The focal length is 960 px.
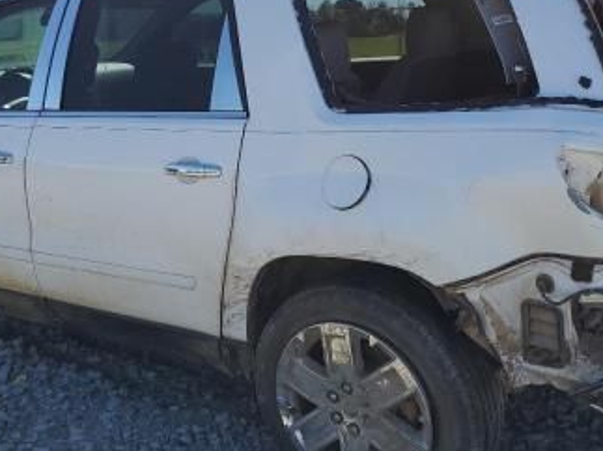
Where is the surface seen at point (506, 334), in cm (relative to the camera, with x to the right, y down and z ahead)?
(61, 32, 288)

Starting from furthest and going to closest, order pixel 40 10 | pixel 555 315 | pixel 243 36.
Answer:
pixel 40 10 → pixel 243 36 → pixel 555 315

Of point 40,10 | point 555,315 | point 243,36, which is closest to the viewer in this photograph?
point 555,315

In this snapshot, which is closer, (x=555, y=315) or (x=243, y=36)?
(x=555, y=315)

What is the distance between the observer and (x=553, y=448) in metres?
3.70

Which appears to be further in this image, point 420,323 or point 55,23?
point 55,23

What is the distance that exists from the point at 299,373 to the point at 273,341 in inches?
5.5

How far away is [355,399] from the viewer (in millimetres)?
3199

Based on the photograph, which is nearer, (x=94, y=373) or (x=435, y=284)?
(x=435, y=284)

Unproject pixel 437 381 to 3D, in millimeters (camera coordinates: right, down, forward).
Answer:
(420, 481, 2993)

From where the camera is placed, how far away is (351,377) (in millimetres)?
3200

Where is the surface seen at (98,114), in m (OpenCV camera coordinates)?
(-0.78, -0.43, 3.69)

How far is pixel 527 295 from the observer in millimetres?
2823

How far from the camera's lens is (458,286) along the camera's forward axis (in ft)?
9.50

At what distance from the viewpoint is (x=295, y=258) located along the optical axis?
3226 millimetres

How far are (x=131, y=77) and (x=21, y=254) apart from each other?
3.02 feet

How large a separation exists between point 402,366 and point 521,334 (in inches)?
16.2

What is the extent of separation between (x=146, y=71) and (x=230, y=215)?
75 cm

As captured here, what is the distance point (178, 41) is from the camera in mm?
3604

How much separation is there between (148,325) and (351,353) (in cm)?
92

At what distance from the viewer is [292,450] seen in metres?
3.42

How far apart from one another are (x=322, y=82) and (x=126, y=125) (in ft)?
2.72

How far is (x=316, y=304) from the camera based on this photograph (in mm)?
3189
